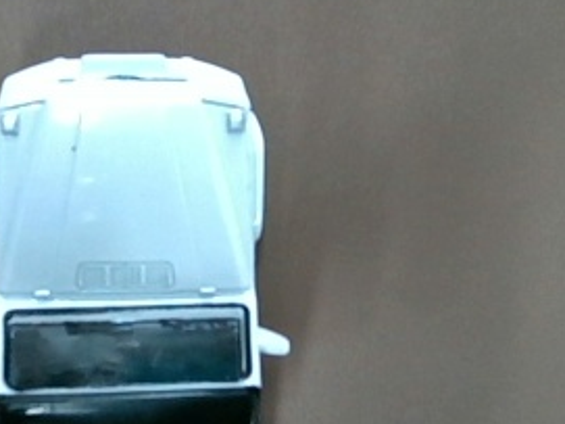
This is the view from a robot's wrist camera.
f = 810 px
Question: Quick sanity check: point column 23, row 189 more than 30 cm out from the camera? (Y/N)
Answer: N

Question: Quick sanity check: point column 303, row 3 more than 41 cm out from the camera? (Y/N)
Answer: N

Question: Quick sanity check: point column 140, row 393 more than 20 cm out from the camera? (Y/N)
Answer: N

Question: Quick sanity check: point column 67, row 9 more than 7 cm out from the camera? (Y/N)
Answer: Y

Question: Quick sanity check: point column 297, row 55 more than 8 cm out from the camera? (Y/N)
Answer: Y

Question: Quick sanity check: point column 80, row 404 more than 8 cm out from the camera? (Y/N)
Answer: Y

